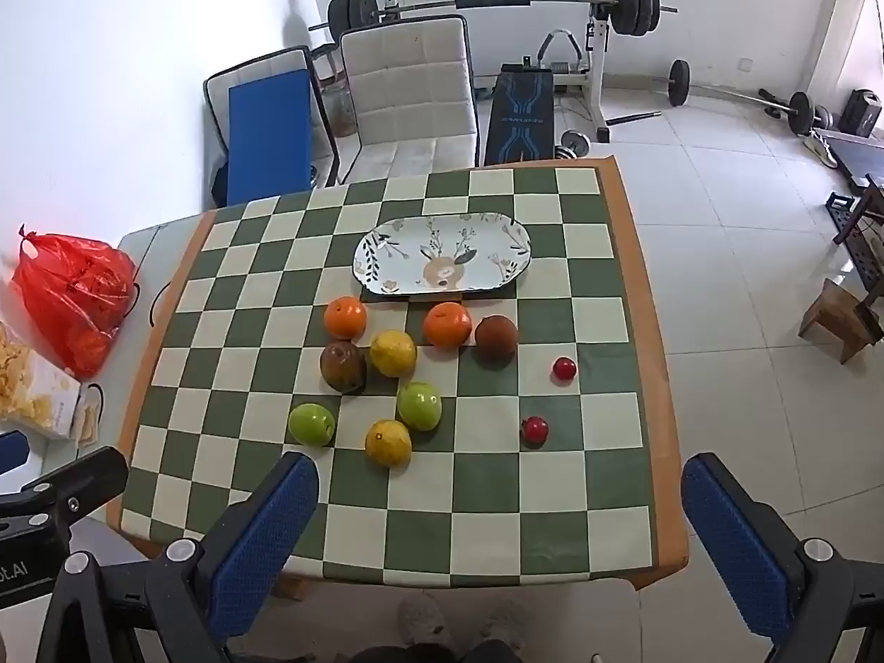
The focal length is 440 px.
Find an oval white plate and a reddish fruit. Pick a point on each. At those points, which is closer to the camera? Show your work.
Oval white plate: pixel (437, 254), depth ≈ 67.6 cm
Reddish fruit: pixel (563, 369), depth ≈ 55.3 cm
Compare the depths: 55.3 < 67.6
Closer to the camera: reddish fruit
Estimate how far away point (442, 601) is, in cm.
99.7
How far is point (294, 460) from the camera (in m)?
0.100
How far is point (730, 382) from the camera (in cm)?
130.9
